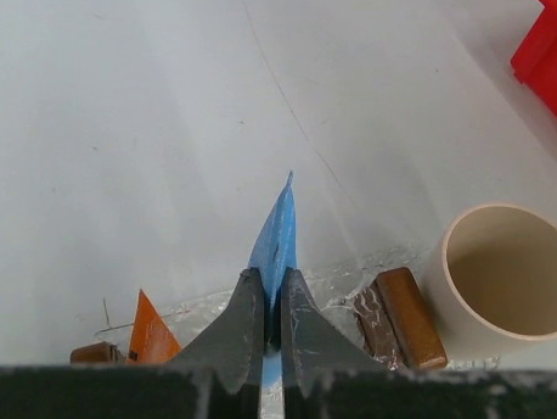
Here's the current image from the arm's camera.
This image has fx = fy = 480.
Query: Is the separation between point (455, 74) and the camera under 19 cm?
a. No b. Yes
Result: a.
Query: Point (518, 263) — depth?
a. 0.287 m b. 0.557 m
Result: a.
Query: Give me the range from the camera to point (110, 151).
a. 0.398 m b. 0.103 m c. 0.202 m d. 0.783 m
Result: a.
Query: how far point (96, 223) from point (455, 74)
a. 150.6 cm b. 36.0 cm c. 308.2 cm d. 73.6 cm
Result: b.
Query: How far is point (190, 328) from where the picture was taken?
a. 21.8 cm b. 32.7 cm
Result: b.
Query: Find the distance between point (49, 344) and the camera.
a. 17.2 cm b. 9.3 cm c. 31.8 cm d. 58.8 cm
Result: c.
